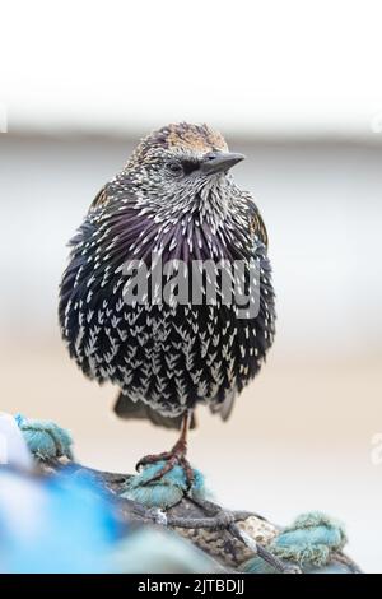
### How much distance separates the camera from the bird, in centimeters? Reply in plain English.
The distance between the lens and the bird is 65.6 cm.

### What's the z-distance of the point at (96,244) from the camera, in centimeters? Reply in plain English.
The range from the camera to the point at (96,244) is 66.7 cm.

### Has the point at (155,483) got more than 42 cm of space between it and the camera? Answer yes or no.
Yes.

